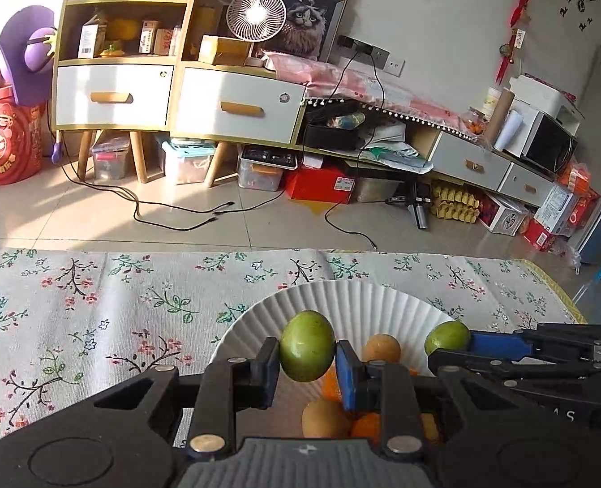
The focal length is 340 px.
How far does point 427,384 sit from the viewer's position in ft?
0.295

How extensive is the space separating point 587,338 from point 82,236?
94.0 centimetres

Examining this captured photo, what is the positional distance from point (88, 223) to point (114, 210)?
94mm

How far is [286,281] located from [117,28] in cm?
100.0

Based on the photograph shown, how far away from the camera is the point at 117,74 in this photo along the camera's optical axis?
73.2 cm

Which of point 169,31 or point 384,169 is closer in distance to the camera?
point 169,31

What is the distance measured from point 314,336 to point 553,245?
2.049m

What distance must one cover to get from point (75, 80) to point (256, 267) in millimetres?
870

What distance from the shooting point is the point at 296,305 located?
8.34 inches

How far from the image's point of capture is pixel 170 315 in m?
0.217

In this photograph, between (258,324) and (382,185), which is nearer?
(258,324)

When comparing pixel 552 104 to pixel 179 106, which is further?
pixel 552 104

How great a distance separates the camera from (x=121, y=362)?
17.4cm

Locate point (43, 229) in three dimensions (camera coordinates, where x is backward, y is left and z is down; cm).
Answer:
(-69.4, 68.2, -5.3)

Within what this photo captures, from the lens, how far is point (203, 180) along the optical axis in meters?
1.059

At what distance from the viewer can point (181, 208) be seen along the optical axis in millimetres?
933

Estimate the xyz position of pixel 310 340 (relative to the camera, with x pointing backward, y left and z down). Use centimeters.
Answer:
(-13.4, -0.4, 3.9)

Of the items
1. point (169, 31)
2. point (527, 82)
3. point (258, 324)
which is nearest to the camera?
point (258, 324)

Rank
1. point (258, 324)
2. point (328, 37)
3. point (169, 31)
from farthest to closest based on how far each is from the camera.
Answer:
point (328, 37) > point (169, 31) > point (258, 324)

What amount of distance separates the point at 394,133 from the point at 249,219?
60.5cm

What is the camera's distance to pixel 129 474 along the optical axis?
43mm

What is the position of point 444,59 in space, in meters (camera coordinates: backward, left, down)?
(-1.196, -0.618, -0.816)

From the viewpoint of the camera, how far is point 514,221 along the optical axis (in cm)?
146.3
